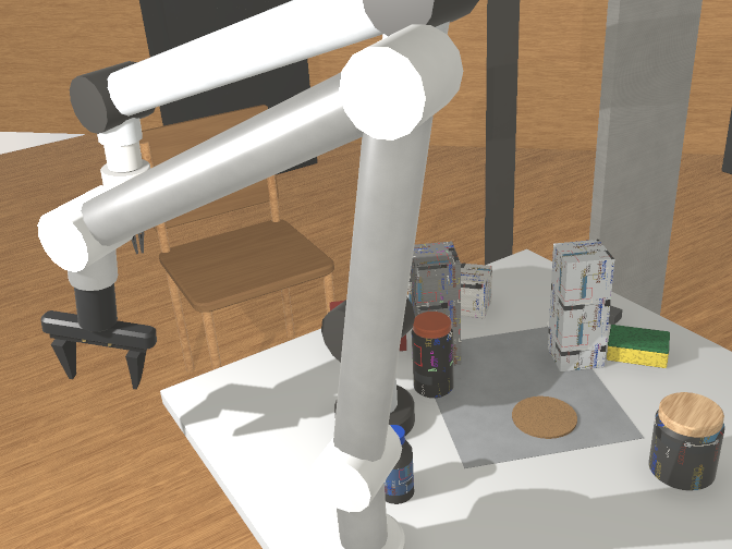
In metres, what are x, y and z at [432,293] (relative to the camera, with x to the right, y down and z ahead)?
(0.105, 0.030, 1.240)

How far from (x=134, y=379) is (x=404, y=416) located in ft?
1.260

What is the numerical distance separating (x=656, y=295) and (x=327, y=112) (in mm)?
2187

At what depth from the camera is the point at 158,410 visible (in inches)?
99.15

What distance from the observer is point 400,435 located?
101.0 centimetres

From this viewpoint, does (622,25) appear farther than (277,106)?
Yes

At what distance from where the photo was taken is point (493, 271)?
158.1cm

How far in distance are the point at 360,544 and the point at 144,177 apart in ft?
1.581

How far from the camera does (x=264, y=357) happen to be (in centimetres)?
136.3

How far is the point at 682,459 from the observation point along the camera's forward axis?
100.7 cm

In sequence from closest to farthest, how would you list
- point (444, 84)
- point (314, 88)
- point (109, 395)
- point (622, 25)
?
point (444, 84) < point (314, 88) < point (622, 25) < point (109, 395)

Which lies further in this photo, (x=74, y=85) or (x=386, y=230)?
(x=74, y=85)

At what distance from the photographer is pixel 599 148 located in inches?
87.57

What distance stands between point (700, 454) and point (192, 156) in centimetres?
71.8

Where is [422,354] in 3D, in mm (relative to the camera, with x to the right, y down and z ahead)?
(85, 121, 1195)

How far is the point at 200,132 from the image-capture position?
2.387 meters

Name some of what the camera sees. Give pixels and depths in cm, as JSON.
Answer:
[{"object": "jar", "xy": [686, 441], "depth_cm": 99.3}, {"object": "sponge", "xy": [638, 345], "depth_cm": 126.7}, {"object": "box", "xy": [580, 304], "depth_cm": 121.7}, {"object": "coaster", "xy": [544, 417], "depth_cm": 117.2}]

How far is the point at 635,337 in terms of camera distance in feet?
4.231
